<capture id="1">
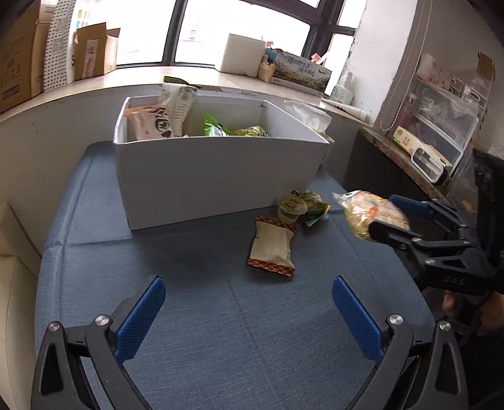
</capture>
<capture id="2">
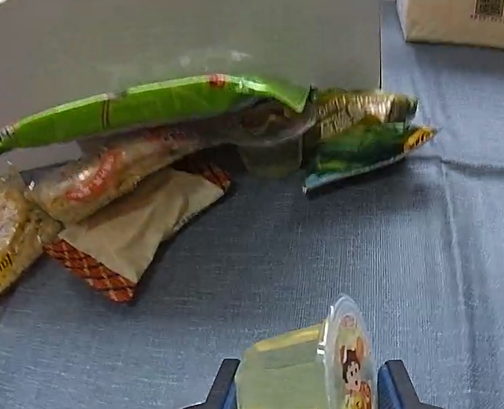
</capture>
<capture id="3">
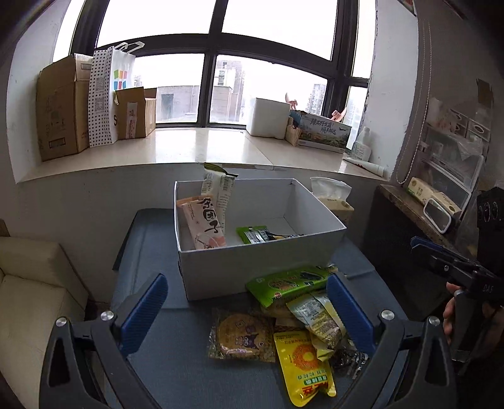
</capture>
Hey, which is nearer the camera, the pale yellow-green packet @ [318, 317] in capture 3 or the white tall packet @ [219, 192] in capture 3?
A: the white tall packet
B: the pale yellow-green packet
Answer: B: the pale yellow-green packet
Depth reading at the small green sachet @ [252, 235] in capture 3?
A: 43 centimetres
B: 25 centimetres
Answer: A: 43 centimetres
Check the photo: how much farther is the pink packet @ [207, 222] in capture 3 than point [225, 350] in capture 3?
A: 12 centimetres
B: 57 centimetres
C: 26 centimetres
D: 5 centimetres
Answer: A: 12 centimetres
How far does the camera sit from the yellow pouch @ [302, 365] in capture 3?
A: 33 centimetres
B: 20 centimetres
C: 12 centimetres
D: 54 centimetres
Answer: B: 20 centimetres
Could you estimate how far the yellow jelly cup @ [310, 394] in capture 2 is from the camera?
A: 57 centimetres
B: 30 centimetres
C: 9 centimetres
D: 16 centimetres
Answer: C: 9 centimetres
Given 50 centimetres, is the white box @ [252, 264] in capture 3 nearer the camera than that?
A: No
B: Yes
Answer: B: Yes
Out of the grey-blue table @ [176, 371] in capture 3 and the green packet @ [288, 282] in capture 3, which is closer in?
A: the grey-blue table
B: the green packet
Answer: A: the grey-blue table
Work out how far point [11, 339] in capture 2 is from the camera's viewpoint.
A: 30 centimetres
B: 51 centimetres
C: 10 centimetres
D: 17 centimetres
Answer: D: 17 centimetres
